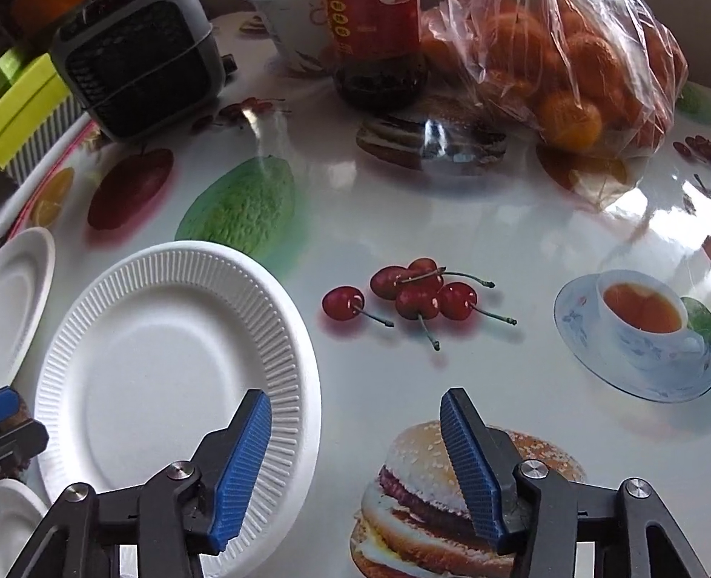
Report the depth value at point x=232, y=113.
Somewhere near 25.7 centimetres.
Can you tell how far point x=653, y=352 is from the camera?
13.6 centimetres or so.
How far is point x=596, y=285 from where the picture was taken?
Maybe 15.6 centimetres.
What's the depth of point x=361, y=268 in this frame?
It's roughly 17.8 centimetres from the lens.
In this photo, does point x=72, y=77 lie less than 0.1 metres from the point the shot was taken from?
nope
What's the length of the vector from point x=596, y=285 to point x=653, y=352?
Approximately 4.5 centimetres.
